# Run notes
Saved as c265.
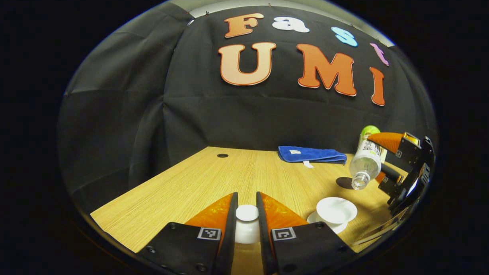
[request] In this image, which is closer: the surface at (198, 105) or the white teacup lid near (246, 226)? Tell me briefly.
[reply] the white teacup lid near (246, 226)
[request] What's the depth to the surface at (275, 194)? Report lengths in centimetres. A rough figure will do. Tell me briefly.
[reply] The camera is 30 cm from the surface at (275, 194).
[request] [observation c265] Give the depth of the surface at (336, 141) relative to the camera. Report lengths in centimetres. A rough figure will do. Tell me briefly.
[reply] The depth is 61 cm.
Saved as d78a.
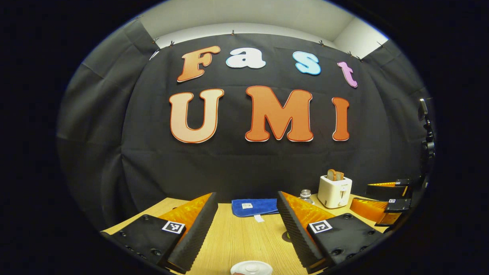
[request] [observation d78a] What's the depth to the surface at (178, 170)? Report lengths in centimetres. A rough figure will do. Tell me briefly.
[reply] 60 cm or so.
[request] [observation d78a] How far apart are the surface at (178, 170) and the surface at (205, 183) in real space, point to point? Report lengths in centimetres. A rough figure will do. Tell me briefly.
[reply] Looks like 17 cm.
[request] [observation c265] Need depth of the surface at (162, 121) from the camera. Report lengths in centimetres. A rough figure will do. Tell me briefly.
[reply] The surface at (162, 121) sits about 62 cm away.
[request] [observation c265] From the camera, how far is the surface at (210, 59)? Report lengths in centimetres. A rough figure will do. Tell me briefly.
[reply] 59 cm.
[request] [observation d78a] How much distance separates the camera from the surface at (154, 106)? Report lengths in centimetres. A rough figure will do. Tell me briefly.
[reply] Somewhere near 59 cm.
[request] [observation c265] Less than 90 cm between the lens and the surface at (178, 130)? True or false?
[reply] True.
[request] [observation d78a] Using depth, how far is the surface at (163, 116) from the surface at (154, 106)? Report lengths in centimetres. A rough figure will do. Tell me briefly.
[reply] Looks like 11 cm.
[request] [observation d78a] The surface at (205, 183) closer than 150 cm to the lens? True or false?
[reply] True.
